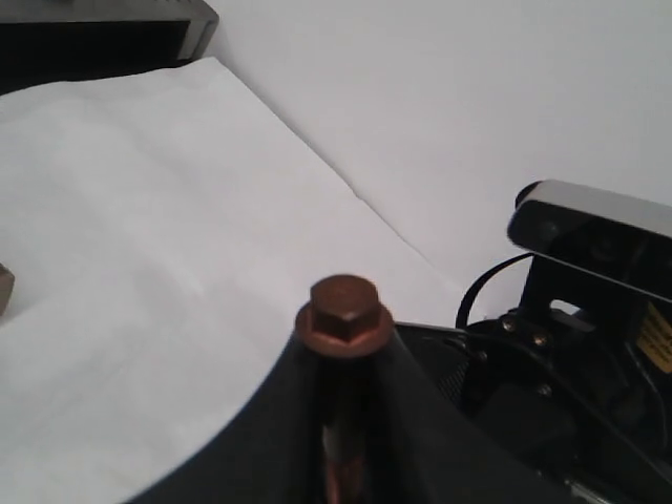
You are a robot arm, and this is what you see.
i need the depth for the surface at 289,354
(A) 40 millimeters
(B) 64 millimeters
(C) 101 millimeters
(C) 101 millimeters
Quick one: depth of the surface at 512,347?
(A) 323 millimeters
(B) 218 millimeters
(B) 218 millimeters
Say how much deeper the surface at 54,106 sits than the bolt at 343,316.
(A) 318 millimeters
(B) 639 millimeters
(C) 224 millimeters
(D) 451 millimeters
(D) 451 millimeters
